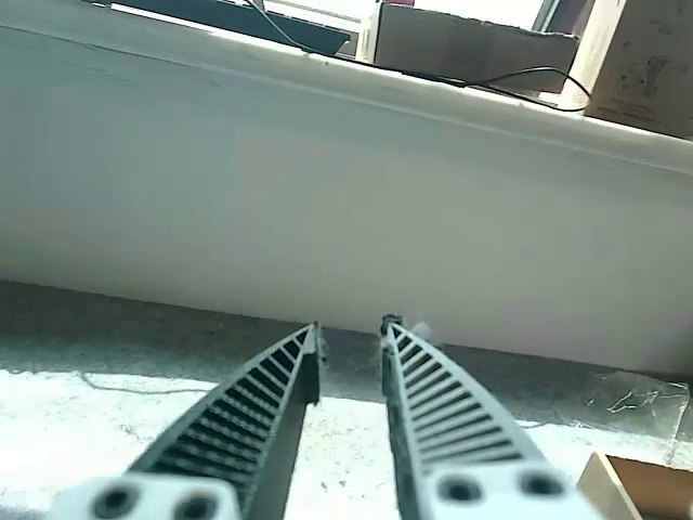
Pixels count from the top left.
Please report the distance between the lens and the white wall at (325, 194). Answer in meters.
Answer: about 0.479 meters
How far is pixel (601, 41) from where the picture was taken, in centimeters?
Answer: about 48.8 centimeters
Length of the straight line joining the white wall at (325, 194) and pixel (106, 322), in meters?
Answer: about 0.238 meters
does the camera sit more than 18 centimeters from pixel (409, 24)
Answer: yes
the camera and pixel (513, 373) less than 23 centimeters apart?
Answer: no
